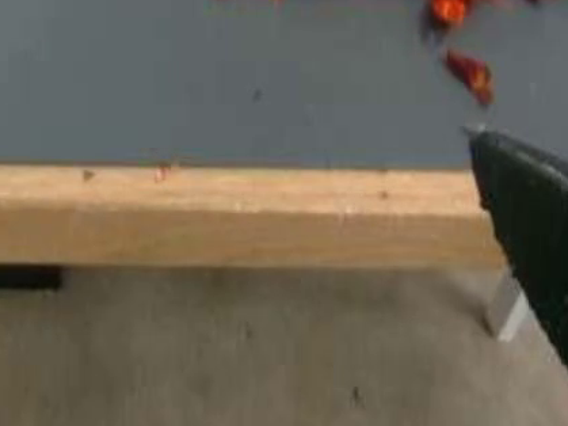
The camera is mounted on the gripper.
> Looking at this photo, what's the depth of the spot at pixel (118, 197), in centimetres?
21.3 centimetres
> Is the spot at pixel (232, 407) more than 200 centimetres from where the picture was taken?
no
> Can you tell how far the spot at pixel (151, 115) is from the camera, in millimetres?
241 millimetres
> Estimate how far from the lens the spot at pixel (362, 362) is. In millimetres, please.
1189 millimetres
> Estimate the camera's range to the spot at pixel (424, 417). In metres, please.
1.151 metres
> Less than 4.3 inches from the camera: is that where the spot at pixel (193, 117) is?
no
